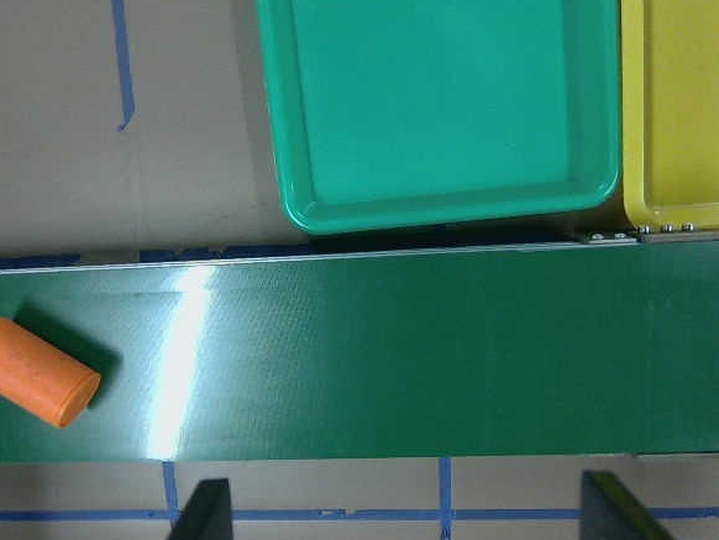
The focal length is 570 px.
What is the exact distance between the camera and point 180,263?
405mm

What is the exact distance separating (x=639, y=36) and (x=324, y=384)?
1.071 feet

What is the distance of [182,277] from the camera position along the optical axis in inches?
16.00

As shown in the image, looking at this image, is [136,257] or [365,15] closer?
[365,15]

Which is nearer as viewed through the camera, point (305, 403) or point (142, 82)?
point (305, 403)

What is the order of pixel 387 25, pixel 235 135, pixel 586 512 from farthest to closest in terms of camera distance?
pixel 235 135
pixel 387 25
pixel 586 512

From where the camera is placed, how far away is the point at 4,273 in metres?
0.42

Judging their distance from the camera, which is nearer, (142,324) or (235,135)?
(142,324)

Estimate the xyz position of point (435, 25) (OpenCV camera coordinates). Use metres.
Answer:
(0.056, -0.181, 0.429)

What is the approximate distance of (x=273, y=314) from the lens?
40.5 cm

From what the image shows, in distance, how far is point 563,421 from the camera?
0.40 m

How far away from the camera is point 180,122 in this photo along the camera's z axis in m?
0.46

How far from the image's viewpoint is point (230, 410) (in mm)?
421

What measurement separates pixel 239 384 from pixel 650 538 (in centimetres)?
34.0

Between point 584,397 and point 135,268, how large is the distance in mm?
328

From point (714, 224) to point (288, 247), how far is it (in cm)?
31.3

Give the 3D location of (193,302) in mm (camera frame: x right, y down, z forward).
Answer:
(-118, 23, 409)

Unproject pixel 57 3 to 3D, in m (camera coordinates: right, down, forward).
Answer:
(-0.238, -0.210, 0.454)

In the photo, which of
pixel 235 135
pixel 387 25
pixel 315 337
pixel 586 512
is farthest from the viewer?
pixel 235 135

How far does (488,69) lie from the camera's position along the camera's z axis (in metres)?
0.43

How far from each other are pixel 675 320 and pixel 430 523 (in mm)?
268

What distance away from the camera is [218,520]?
13.2 centimetres

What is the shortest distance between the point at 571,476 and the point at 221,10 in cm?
47.2
